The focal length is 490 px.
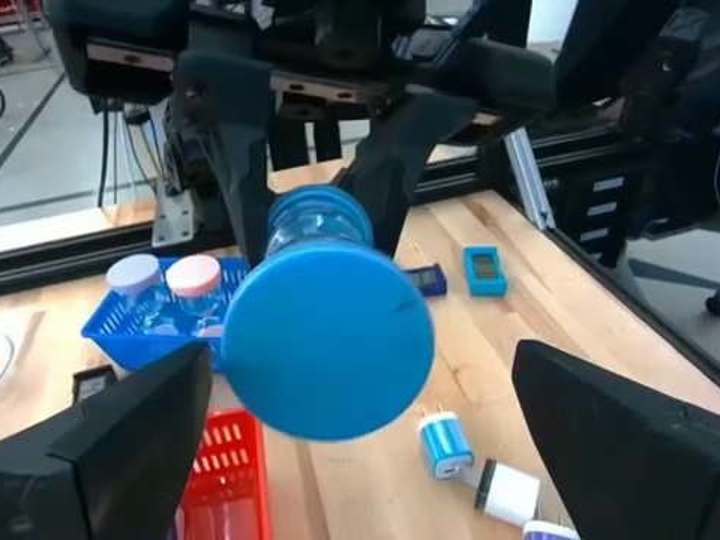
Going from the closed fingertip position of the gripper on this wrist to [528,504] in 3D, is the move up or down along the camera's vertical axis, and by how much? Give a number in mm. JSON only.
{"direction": "down", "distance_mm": 122}

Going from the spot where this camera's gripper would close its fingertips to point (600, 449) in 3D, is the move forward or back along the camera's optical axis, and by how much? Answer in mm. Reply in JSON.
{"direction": "back", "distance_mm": 28}

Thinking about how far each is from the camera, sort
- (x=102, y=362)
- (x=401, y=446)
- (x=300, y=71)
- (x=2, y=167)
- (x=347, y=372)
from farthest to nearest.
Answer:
(x=2, y=167)
(x=102, y=362)
(x=401, y=446)
(x=300, y=71)
(x=347, y=372)

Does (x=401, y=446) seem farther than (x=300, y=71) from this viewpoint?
Yes

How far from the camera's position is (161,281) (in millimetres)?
398

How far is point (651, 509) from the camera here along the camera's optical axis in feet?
0.23

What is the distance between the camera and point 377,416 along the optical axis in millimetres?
104

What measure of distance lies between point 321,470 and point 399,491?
0.06m

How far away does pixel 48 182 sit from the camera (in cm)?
272.3

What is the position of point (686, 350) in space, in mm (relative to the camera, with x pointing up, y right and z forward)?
(-67, 272, 426)

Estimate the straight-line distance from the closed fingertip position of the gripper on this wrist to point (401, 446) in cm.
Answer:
28.1

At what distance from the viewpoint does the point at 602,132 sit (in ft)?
2.40

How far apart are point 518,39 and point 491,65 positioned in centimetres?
44.0

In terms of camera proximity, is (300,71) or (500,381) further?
(500,381)

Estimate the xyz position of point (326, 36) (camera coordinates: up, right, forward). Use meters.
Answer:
(0.084, -0.012, 0.174)

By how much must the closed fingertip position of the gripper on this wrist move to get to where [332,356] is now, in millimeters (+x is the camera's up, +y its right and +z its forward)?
(2, -7, -10)

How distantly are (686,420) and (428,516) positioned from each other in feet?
0.95

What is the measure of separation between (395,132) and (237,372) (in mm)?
122

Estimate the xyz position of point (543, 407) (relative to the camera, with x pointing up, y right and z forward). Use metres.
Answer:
(-0.027, 0.035, 0.097)

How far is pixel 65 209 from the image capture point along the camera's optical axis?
2.43 meters

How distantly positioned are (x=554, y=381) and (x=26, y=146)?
4.00 m

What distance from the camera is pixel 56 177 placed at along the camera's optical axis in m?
2.75

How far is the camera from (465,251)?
0.53 metres

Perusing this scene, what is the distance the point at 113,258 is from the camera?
555 millimetres

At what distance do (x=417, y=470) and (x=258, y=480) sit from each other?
120 mm

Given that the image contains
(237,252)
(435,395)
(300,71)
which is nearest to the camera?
(300,71)

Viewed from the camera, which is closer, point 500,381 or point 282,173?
point 500,381
